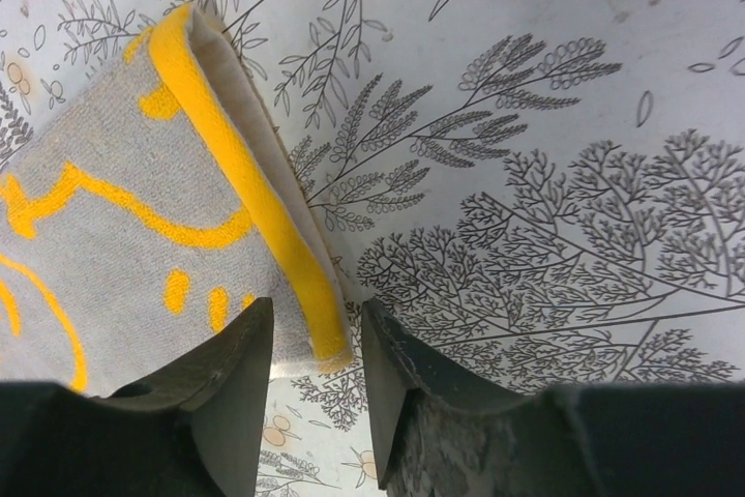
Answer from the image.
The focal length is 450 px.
does the gripper need to shift right to line up with the towel at (129, 233)
=> No.
In gripper-forward terms, how far away is the towel at (129, 233) from the tips, in mm? Just the number.
=> 37
